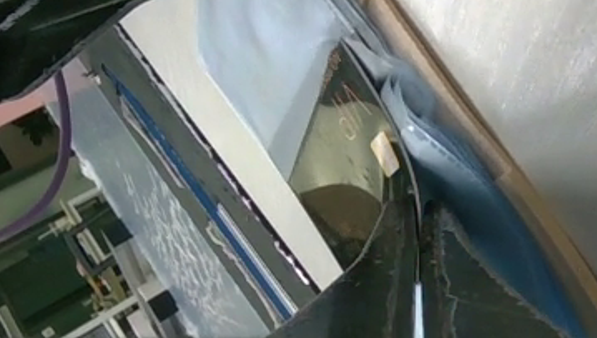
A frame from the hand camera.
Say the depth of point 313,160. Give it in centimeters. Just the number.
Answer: 19.0
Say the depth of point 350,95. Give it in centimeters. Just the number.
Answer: 15.5
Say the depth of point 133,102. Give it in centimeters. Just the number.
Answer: 41.7
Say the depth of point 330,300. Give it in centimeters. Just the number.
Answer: 9.4
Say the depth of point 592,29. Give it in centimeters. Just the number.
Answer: 9.1
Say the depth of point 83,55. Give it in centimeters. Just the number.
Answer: 47.2
